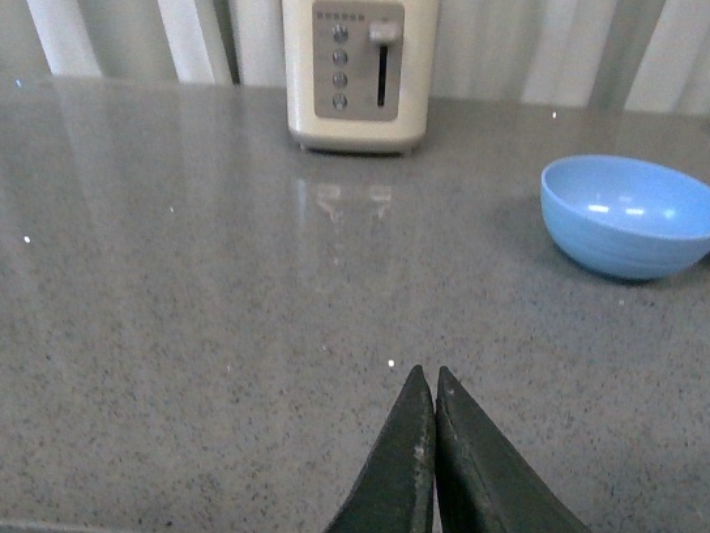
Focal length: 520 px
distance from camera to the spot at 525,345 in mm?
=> 318 millimeters.
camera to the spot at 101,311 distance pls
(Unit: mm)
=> 339 millimeters.
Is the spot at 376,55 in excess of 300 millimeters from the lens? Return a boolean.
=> True
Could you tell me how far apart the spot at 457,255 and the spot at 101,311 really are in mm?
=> 255 millimeters.
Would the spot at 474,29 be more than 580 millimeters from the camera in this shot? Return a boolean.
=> True
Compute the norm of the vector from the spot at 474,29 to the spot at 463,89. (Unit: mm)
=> 84 millimeters.
